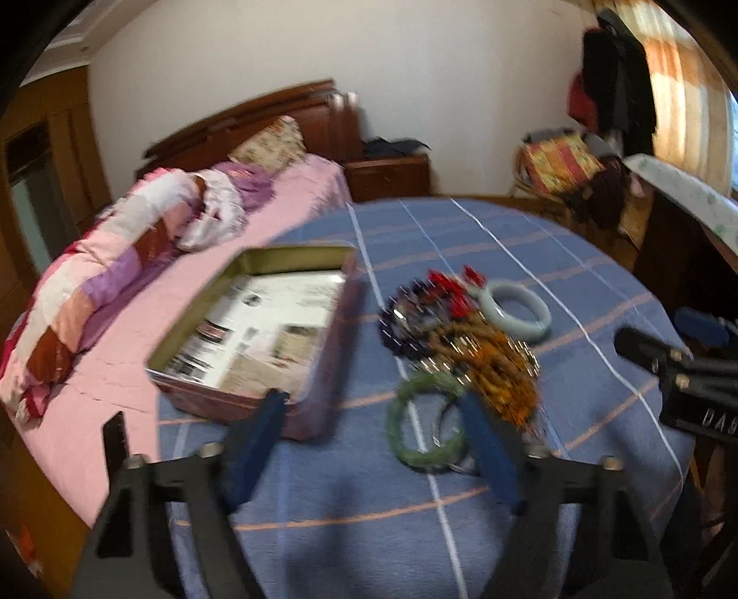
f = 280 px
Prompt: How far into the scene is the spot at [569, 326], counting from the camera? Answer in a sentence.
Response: From the viewpoint of this photo, the spot at [569, 326] is 8.9 inches away.

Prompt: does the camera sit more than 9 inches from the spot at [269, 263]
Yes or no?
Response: Yes.

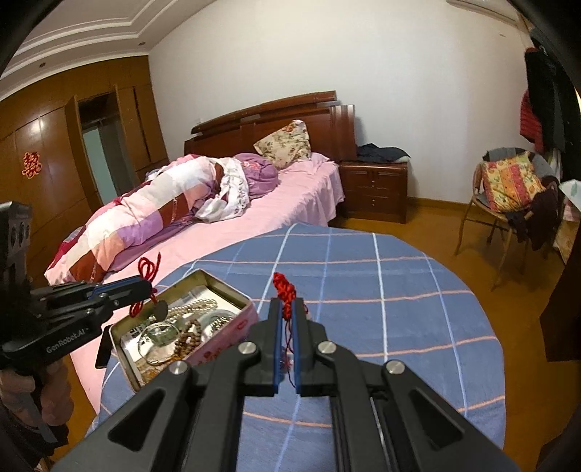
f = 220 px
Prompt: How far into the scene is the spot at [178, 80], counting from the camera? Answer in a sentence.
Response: From the viewpoint of this photo, the spot at [178, 80] is 81.1 inches away.

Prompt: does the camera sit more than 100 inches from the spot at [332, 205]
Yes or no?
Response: No.

